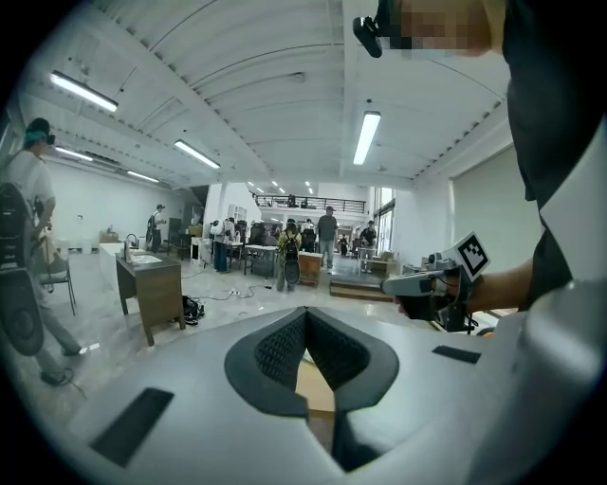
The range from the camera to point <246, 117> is 1.79 m.
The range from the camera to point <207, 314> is 1.60 m.
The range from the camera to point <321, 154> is 2.80 m.
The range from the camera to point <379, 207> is 4.58 m.
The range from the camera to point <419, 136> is 1.67 m.
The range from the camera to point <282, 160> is 3.20 m.
